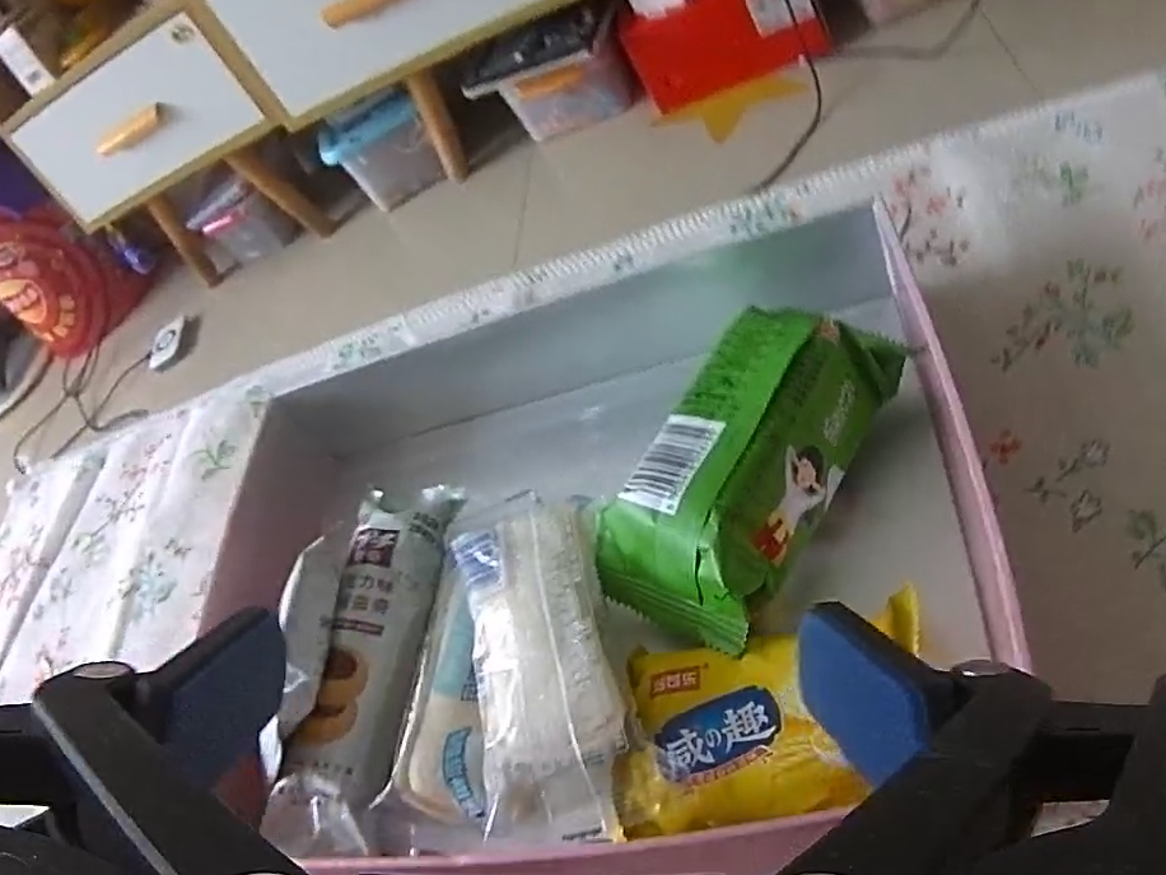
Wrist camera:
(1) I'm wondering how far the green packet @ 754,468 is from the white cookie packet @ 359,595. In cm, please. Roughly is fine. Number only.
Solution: 13
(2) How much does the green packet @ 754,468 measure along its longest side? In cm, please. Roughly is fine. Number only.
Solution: 10
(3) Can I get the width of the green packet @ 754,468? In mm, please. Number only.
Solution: 52
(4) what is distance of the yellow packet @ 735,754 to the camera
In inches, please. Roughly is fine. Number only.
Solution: 9
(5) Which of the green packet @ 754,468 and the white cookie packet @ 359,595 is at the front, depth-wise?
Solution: green packet
